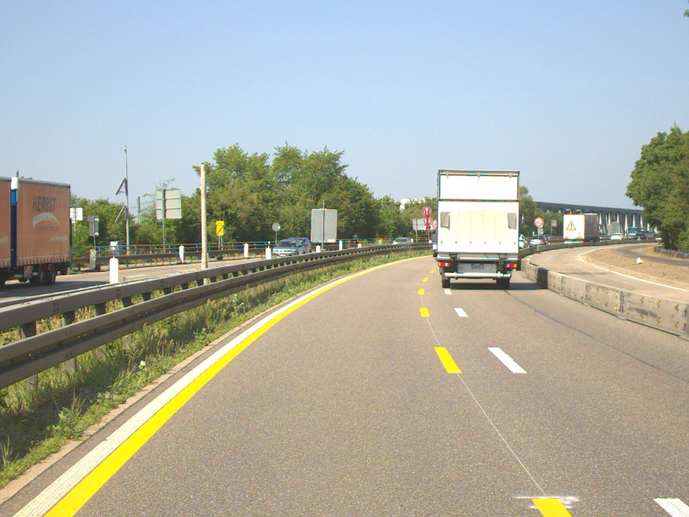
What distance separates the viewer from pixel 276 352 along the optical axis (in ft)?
69.6

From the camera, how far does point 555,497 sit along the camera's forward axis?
9.27m

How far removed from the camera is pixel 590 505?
29.8ft

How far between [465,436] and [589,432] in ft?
3.45

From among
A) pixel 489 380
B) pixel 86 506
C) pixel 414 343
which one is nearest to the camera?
pixel 86 506

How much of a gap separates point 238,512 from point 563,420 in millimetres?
5172

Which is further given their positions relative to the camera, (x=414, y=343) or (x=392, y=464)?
(x=414, y=343)

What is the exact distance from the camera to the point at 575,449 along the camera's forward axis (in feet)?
37.8

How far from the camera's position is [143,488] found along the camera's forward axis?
379 inches

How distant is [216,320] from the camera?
26227 mm

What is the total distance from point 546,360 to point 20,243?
38.6m

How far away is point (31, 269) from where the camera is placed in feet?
189

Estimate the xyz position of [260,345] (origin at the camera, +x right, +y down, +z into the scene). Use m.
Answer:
(-1.20, 1.24, 22.40)

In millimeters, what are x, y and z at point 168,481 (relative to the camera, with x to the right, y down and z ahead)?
(-1120, 1408, 9994)

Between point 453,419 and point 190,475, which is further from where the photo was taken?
point 453,419

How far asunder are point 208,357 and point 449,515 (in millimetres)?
11579

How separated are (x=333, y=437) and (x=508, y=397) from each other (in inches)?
136

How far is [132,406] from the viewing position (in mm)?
13971

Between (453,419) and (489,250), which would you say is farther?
(489,250)

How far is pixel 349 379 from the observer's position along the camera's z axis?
17329mm

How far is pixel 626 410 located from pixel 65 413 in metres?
4.98

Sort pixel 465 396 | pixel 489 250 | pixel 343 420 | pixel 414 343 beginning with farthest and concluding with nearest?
1. pixel 489 250
2. pixel 414 343
3. pixel 465 396
4. pixel 343 420

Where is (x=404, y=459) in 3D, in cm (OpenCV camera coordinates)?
(42, 140, 1106)
